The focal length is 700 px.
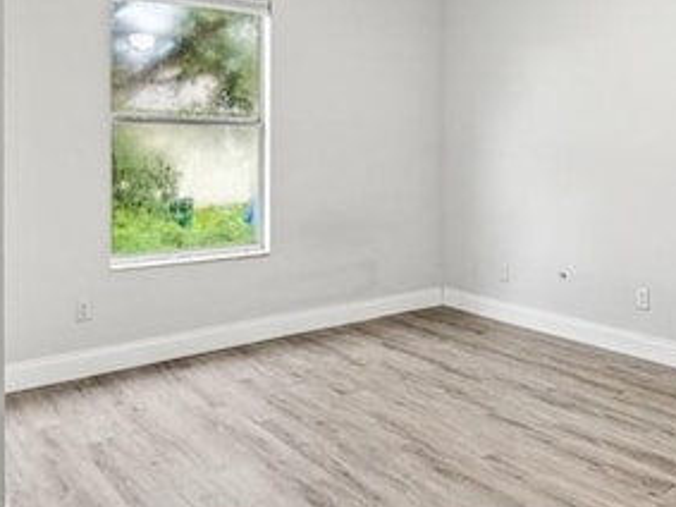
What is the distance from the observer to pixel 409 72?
513 cm

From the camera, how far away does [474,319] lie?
505 cm

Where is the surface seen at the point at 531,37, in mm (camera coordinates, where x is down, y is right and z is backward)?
(-1466, 1311, -4475)

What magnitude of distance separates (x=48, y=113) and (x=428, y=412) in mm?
2475

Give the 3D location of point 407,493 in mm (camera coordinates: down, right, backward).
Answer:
(851, 272, -2650)

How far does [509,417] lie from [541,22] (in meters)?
2.61

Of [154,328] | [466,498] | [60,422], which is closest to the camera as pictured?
[466,498]

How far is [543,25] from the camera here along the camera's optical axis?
4.38 meters

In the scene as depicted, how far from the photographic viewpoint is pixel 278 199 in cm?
470

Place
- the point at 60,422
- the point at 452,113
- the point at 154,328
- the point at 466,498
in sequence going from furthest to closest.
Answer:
the point at 452,113, the point at 154,328, the point at 60,422, the point at 466,498

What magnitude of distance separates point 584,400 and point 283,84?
106 inches

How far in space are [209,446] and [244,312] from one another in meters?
1.56

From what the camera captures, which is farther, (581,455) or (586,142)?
(586,142)

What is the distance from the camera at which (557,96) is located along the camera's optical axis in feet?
14.2

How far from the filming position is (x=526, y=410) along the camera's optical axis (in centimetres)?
334

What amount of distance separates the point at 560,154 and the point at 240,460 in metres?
2.67

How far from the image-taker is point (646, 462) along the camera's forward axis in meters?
2.71

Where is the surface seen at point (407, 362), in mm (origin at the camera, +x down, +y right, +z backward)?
(615, 427, -4152)

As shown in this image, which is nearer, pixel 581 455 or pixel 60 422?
pixel 581 455

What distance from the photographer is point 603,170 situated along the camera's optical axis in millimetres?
4082

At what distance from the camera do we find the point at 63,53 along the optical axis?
3.93 meters

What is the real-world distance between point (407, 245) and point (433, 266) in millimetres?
322

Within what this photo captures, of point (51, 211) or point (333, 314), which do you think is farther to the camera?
point (333, 314)
